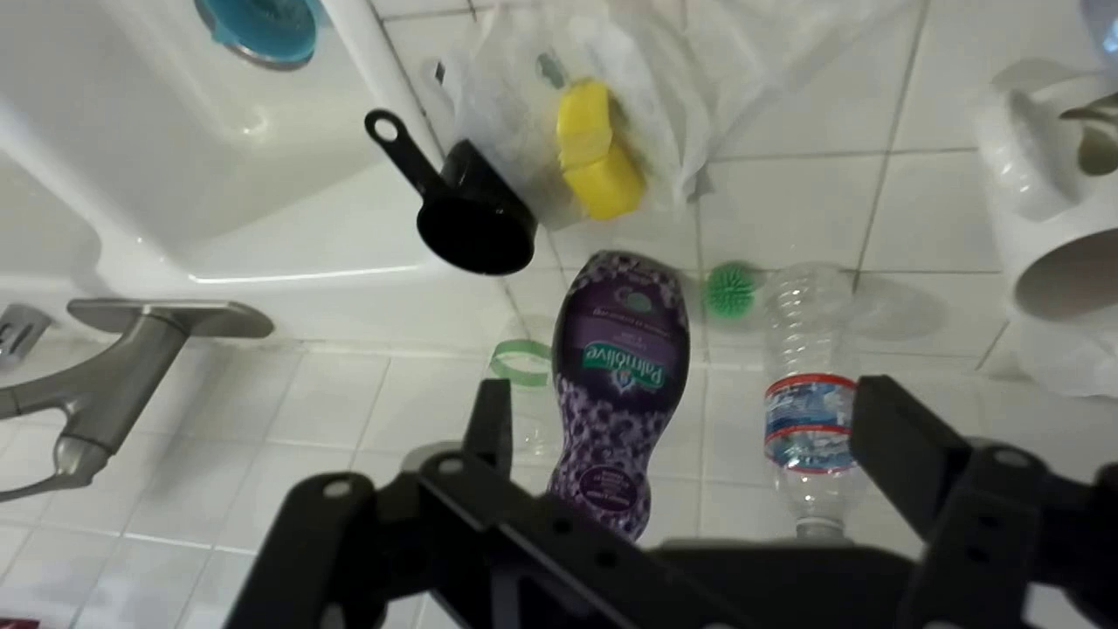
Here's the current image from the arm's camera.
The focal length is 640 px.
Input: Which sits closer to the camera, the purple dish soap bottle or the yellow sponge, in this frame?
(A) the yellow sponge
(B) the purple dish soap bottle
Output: (A)
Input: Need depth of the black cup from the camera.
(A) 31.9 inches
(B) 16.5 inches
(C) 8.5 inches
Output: (B)
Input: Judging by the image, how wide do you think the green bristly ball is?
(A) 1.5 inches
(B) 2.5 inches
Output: (A)
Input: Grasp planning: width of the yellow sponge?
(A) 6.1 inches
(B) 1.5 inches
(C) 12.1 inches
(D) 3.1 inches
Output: (B)
